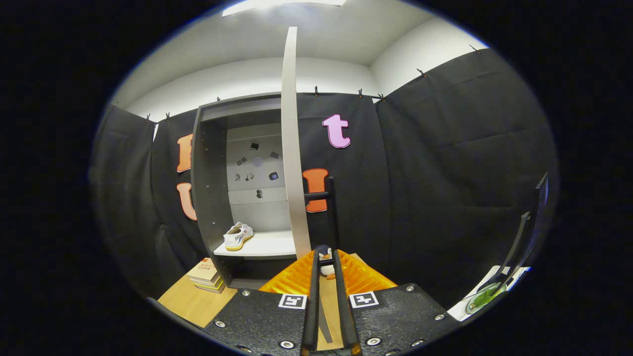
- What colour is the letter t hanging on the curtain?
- The letter t is pink-purple.
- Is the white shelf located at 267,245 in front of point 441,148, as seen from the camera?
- Yes.
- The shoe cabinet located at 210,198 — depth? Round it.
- 54 centimeters.
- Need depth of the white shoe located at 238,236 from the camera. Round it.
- 54 centimeters.
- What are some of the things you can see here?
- Cabinet, shoes, stacked books, dark curtains, letters, gripper
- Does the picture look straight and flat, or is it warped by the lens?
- It is strongly warped by a fisheye lens, with black all around the rounded view.
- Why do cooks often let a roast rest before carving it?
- Resting helps the meat hold on to its juices when it is cut.
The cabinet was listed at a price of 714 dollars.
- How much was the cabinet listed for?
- It was listed for 714 dollars.
